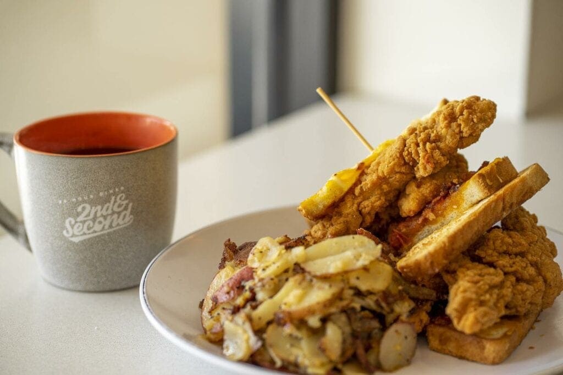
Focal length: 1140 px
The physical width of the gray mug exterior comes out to 95 millimeters.
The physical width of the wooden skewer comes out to 3 millimeters.
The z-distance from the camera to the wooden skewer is 740 millimeters.
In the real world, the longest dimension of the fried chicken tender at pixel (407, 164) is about 136 millimeters.
